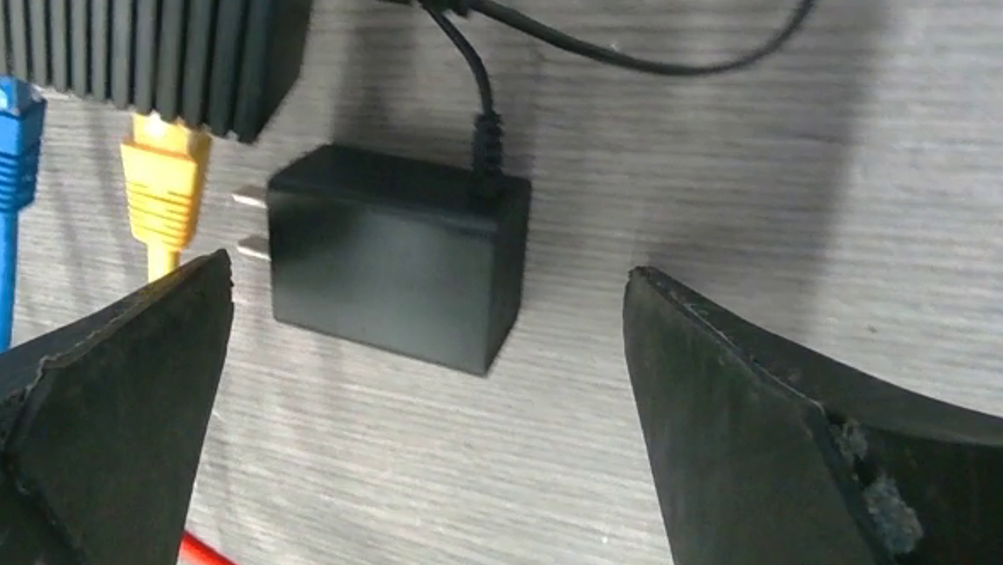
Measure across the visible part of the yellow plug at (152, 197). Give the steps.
Real span ~ 1.3 cm
Edges: (126, 193), (200, 205)
Span in the image = sqrt((200 - 126)**2 + (205 - 193)**2) = 75 px
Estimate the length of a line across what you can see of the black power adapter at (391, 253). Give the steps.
Real span ~ 3.9 cm
Edges: (375, 346), (409, 159)
Span in the image = sqrt((409 - 375)**2 + (346 - 159)**2) = 190 px
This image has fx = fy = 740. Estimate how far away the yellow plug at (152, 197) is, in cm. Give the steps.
Distance from the camera = focal length * real span / span in the image = 740 * 1.3 / 75 = 12.8 cm
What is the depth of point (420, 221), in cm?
13.5
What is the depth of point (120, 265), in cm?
21.0
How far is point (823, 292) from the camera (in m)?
0.138
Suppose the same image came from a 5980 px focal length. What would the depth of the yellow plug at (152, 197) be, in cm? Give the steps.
Distance from the camera = focal length * real span / span in the image = 5980 * 1.3 / 75 = 103.7 cm
